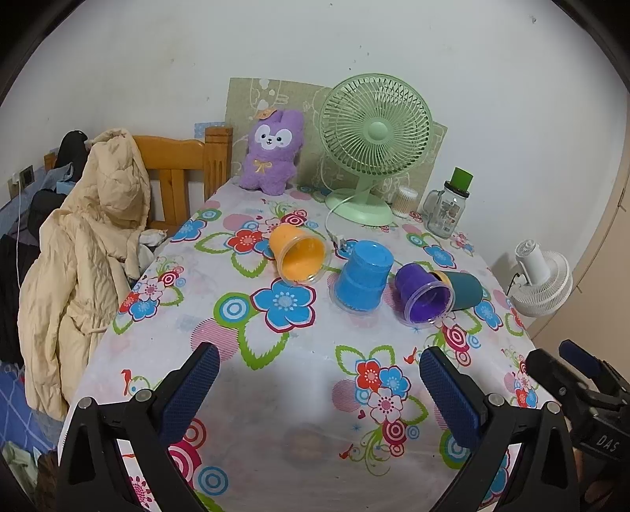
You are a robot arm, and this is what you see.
**Question:** If I drag the orange cup at (307, 246) straight toward the purple plastic cup at (410, 281), which way does it move in the image, right or left?
**Answer:** right

**Question:** Does the purple plush toy at (276, 137) fail to be nearer the camera than the blue cup at (359, 286)?
**Answer:** yes

**Question:** In a re-render with exponential distance fog, which would show stronger contrast, the purple plush toy at (276, 137) or the purple plastic cup at (410, 281)?
**Answer:** the purple plastic cup

**Question:** After the purple plastic cup at (410, 281) and the purple plush toy at (276, 137) trade places, the purple plastic cup at (410, 281) ends up on which side of where it started in the image, left or right?
**Answer:** left

**Question:** If the purple plush toy at (276, 137) and the green fan at (375, 121) are sorted by x with reverse=True, which ends up last, the purple plush toy at (276, 137) or the green fan at (375, 121)?
**Answer:** the purple plush toy

**Question:** Rotate this image 180 degrees: would the blue cup at (359, 286) then appear lower than the green fan at (375, 121)?
**Answer:** no

